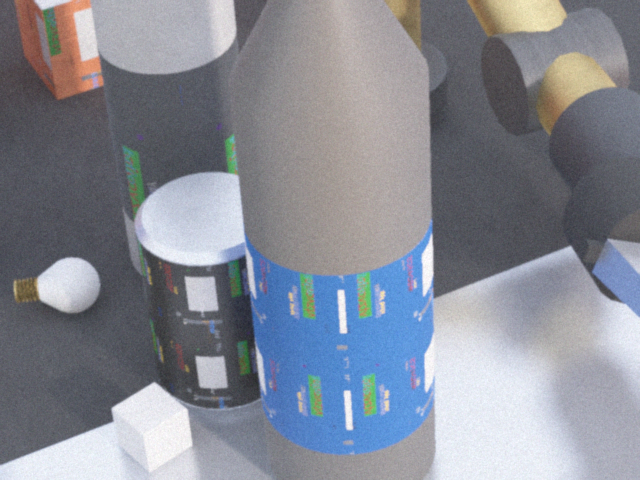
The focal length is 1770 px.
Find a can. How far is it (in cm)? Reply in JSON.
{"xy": [199, 291], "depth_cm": 89.2}
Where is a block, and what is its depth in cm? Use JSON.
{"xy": [152, 426], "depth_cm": 90.5}
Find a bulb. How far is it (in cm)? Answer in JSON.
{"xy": [62, 286], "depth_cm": 99.9}
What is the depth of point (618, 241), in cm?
83.8
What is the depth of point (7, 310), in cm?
102.5
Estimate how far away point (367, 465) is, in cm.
87.1
